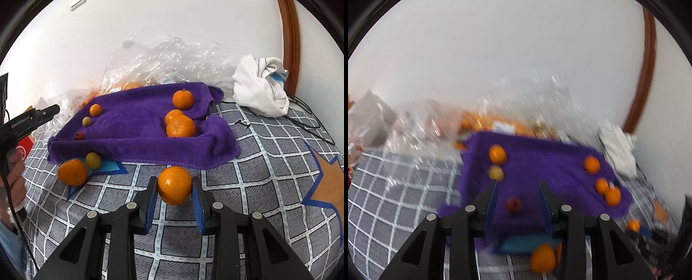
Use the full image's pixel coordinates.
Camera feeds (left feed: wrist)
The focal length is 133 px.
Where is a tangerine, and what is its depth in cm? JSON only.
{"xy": [174, 185], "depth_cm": 10.2}
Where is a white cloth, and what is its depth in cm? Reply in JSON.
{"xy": [261, 86], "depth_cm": 18.7}
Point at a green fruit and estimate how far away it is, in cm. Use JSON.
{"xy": [93, 160], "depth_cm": 17.2}
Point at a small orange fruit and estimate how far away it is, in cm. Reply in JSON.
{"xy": [95, 110], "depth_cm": 29.5}
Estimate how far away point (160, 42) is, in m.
0.337
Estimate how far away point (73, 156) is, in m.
0.203
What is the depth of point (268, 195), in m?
0.111
